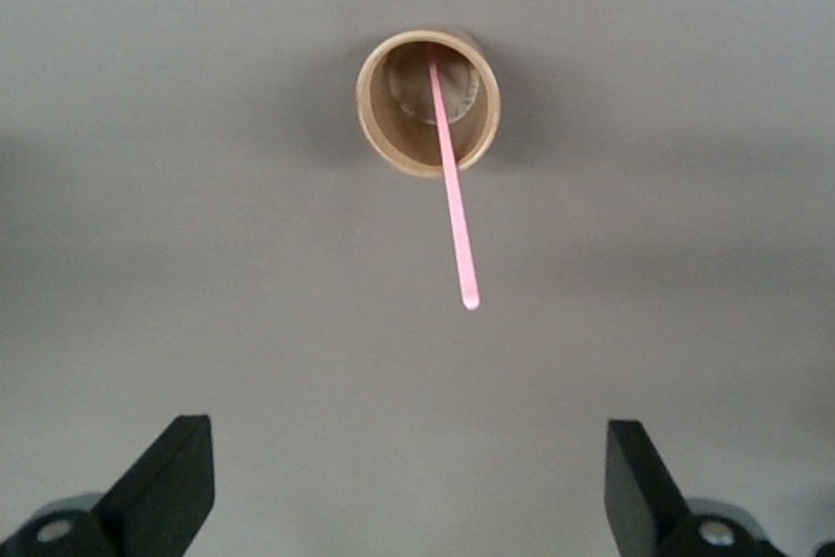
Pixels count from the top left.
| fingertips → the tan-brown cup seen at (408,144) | 277mm |
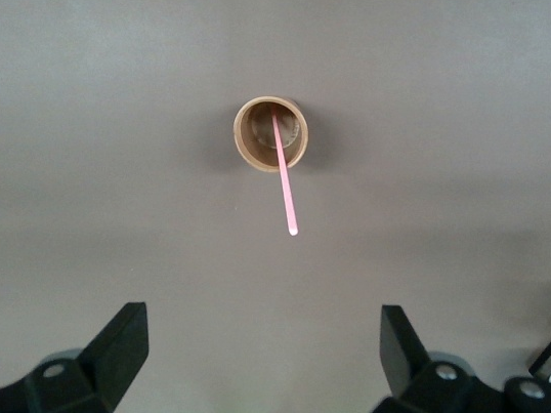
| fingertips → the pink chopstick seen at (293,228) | 216mm |
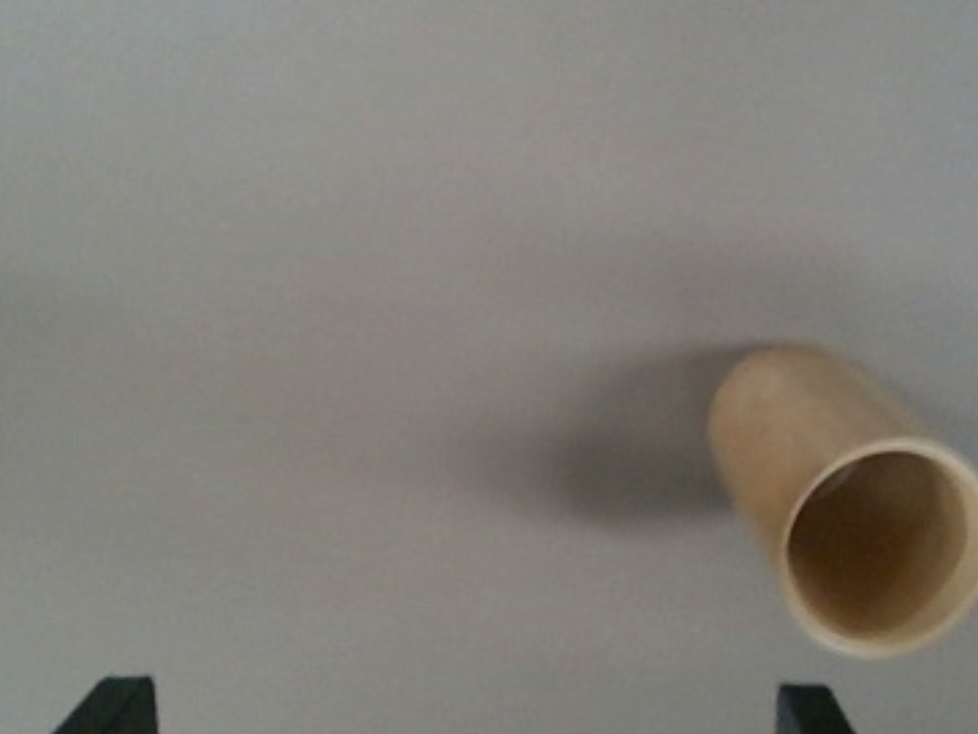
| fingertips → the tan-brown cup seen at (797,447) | 245mm |
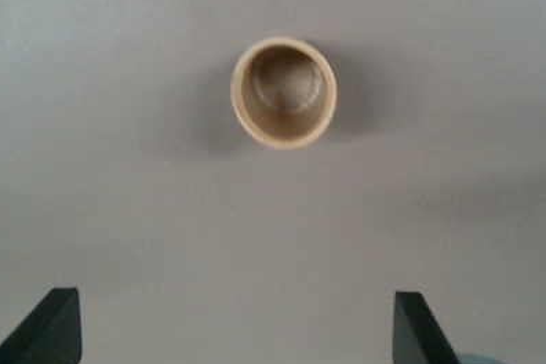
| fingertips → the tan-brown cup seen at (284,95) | 358mm |
